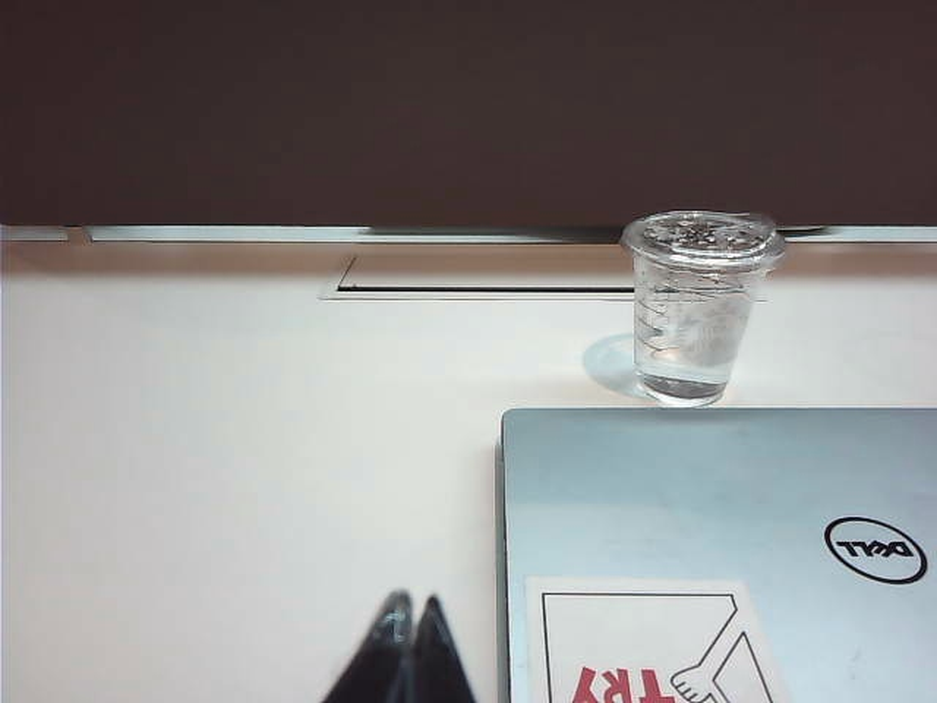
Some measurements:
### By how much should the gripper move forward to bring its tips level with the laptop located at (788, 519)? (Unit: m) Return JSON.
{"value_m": 0.174}

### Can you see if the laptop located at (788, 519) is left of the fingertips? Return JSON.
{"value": false}

